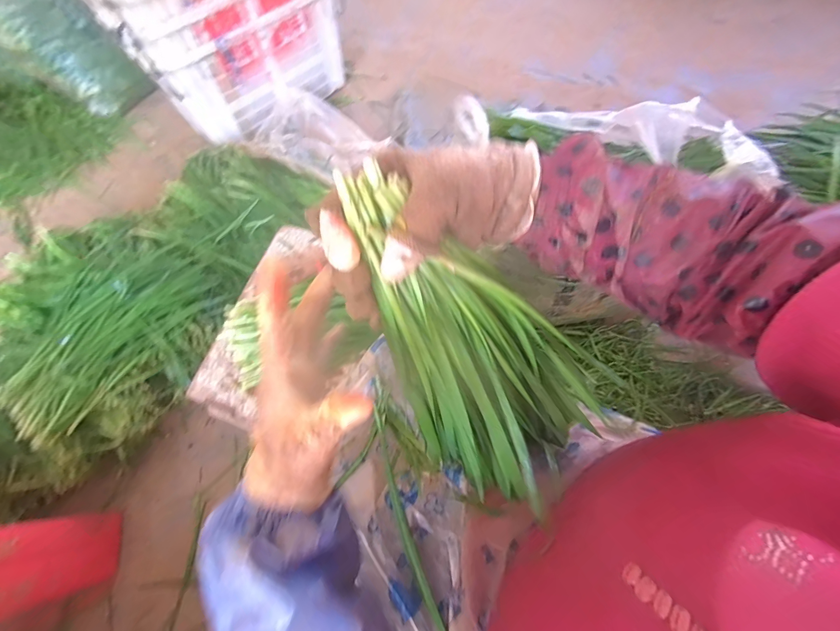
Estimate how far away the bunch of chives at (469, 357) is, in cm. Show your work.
Opposite edges: (335, 185), (592, 429)
Real size ≈ 26.4 cm
Apparent size = √((592 − 335)² + (429 − 185)²) = 354 px
Focal length ≈ 350 px
Distance from the camera = focal length × real size / apparent size = 350 × 26.4 / 354 = 26.1 cm
